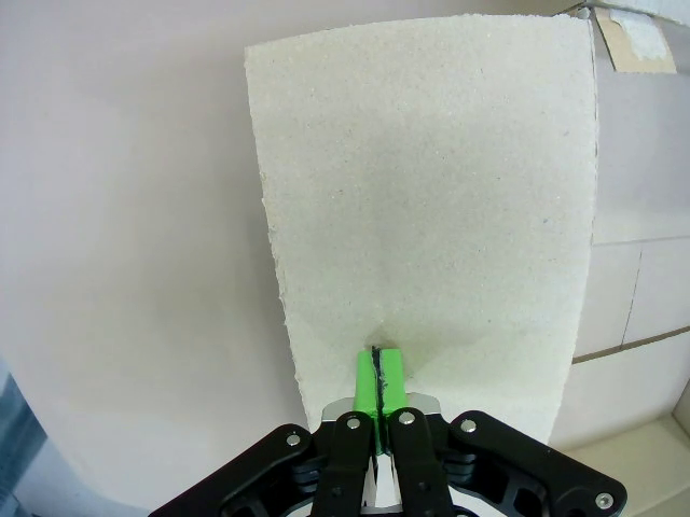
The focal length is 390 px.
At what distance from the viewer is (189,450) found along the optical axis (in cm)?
32.1

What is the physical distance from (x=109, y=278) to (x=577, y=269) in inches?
11.28

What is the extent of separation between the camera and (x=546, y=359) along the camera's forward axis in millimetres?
136

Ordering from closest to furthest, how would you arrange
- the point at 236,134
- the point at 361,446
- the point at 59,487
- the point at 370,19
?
1. the point at 361,446
2. the point at 370,19
3. the point at 236,134
4. the point at 59,487

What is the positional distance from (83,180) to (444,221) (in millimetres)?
239

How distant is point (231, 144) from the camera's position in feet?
0.706

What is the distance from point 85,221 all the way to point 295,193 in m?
0.201

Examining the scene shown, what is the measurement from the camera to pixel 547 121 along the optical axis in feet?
0.341

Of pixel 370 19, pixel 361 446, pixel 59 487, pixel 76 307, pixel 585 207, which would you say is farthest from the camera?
pixel 59 487

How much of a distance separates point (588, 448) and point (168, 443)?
0.411 metres

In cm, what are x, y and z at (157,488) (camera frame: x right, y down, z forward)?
(-20.8, 25.5, 35.5)

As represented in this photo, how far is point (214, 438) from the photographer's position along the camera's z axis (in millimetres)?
311

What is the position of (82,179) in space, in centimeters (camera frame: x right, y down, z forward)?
(-18.0, -5.8, 22.4)

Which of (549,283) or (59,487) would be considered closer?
(549,283)

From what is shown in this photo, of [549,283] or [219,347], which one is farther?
[219,347]

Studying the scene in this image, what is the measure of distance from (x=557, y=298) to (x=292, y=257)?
0.317 ft

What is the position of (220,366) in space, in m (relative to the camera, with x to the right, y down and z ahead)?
(-0.092, 0.078, 0.278)

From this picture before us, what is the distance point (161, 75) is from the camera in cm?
19.9

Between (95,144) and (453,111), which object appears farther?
(95,144)

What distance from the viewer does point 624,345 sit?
261 millimetres

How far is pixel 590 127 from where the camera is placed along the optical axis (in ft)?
0.335

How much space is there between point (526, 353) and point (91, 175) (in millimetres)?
274

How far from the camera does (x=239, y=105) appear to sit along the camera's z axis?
0.677 ft
